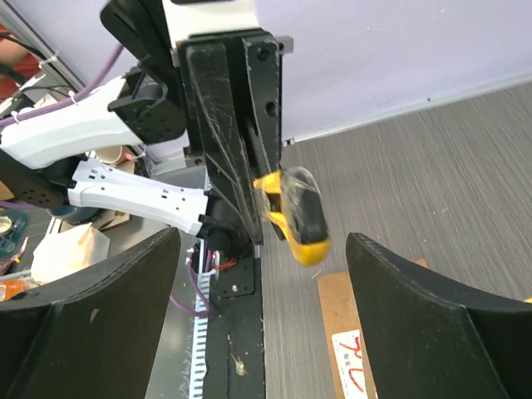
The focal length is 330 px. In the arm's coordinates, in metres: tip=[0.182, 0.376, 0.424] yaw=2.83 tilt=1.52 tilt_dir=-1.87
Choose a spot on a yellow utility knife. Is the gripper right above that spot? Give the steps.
Yellow utility knife: at (288, 197)
Spot straight below the gripper: (340, 363)
Offset right in the picture ≈ 0.023 m, after correcting for the viewing angle (in raw pixels, the point is left of the landing spot)
Offset up in the picture ≈ -0.010 m, after correcting for the viewing angle (in raw pixels, the point is above the landing spot)
Picture right, in the arm's axes = (cos(yaw), sin(yaw)) = (cos(2.83), sin(2.83)) = (-0.952, 0.307)
Picture up, in the arm's axes = (-sin(yaw), cos(yaw)) = (-0.307, -0.952)
Move = offset right * picture right + offset up * picture up = 0.023 * (-0.952, 0.307) + (-0.010) * (-0.307, -0.952) = (-0.019, 0.017) m
Target = tip + move = (0.182, 0.376) + (-0.019, 0.017) = (0.163, 0.393) m
Length of the move = sqrt((-0.019)^2 + 0.017^2) = 0.025 m
Lined up (within 0.02 m)? 0.025 >= 0.02, so no
